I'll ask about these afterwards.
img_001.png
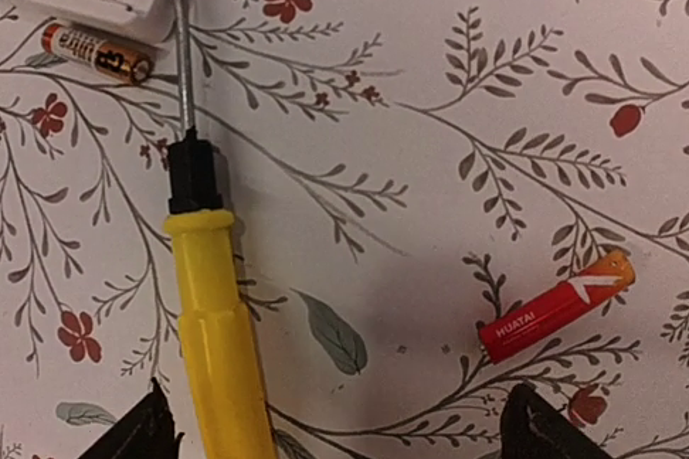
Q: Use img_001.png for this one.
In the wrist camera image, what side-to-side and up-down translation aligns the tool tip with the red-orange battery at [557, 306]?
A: 54 millimeters to the right; 12 millimeters up
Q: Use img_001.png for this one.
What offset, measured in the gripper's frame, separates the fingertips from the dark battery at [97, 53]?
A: 72 millimeters to the left; 63 millimeters up; 72 millimeters forward
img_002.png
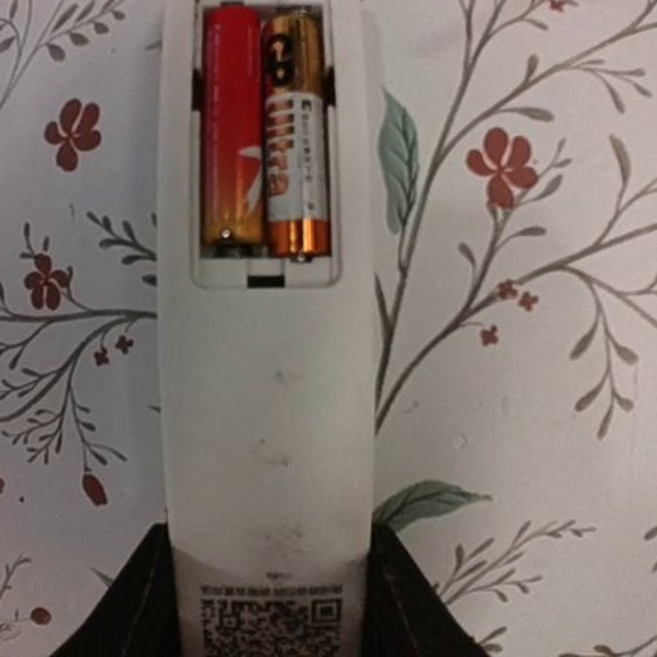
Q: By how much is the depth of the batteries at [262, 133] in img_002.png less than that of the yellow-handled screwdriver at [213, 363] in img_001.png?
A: 28 millimeters
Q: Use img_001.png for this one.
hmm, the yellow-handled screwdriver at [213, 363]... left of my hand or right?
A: left
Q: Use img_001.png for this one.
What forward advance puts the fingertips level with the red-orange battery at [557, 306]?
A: 19 millimeters
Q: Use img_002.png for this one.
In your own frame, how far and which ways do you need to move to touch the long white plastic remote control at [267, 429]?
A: 1 millimeter to the left; 32 millimeters up; 0 millimeters forward
